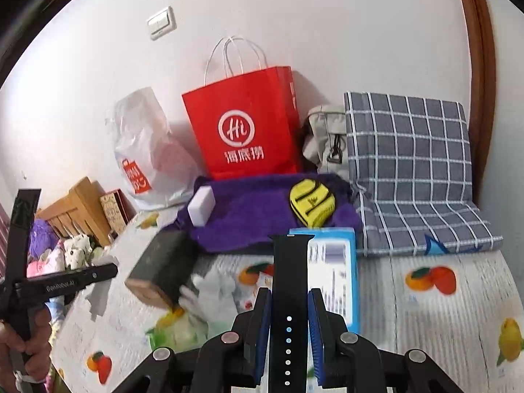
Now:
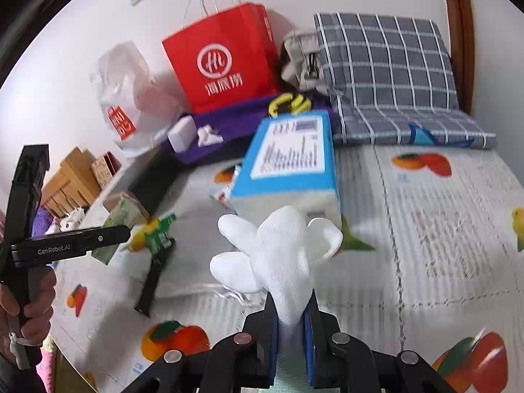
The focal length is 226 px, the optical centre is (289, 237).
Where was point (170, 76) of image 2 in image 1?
[187, 129]
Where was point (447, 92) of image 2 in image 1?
[463, 184]
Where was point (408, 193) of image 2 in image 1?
[415, 316]
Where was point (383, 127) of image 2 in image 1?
[401, 239]
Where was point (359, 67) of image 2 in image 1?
[384, 160]
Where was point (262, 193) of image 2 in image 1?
hidden
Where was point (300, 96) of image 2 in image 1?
[323, 187]
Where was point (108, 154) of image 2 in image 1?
[118, 191]
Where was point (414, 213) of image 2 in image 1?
[417, 337]
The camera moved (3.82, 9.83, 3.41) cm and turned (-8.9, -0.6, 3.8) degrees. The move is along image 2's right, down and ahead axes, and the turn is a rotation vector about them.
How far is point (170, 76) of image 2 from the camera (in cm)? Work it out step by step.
In image 1: (187, 129)
Lens distortion: too large to triangulate
Depth by eye ≈ 46.7 cm
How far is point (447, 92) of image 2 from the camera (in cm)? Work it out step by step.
In image 1: (463, 184)
Lens distortion: too large to triangulate
Depth by eye ≈ 28.6 cm
